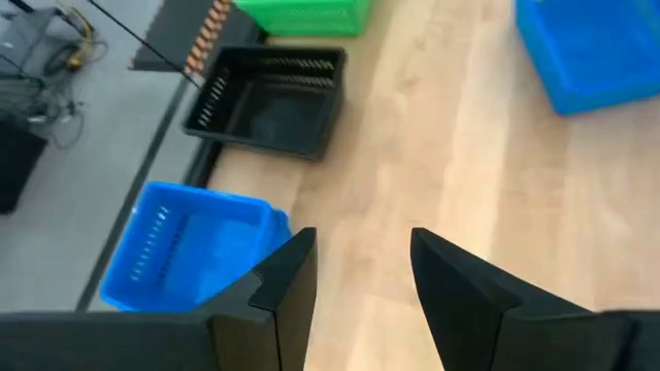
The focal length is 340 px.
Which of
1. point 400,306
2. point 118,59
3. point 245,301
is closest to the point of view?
point 245,301

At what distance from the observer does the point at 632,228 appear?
0.821 ft

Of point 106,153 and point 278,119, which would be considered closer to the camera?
point 278,119

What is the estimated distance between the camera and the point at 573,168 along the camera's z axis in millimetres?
277

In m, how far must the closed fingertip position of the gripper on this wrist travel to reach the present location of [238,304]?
0.056

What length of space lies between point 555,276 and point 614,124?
0.142 m

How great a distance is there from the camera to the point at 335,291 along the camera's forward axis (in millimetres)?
299

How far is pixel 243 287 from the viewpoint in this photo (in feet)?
0.223

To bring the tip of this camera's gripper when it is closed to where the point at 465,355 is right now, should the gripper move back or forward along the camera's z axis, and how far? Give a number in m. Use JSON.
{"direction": "back", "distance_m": 0.039}

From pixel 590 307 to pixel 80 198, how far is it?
1.999 meters

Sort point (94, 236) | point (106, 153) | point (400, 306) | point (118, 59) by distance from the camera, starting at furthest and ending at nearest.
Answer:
point (118, 59), point (106, 153), point (94, 236), point (400, 306)

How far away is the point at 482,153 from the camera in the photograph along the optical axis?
30.4 centimetres

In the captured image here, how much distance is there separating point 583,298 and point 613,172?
0.346 feet

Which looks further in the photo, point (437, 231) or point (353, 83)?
point (353, 83)

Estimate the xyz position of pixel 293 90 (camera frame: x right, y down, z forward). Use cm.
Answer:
(-4.5, -11.4, 38.4)

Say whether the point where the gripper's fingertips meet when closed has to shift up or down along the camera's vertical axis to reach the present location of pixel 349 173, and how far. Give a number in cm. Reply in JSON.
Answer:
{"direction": "up", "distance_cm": 3.4}

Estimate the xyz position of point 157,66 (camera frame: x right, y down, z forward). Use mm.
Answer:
(-960, -670, 1813)

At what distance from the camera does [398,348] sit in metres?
0.268

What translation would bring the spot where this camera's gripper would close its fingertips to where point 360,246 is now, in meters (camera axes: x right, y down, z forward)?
(0.015, 0.034, 0.197)

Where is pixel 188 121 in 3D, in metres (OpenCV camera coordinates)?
(-0.149, -0.070, 0.343)

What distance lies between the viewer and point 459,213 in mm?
292

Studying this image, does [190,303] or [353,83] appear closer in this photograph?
[190,303]

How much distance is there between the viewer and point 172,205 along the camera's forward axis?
0.338m

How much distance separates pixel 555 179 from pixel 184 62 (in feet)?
6.078

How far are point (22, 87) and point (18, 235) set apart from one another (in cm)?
97.2

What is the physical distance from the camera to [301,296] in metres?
0.080

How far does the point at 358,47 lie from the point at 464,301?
14.62 inches
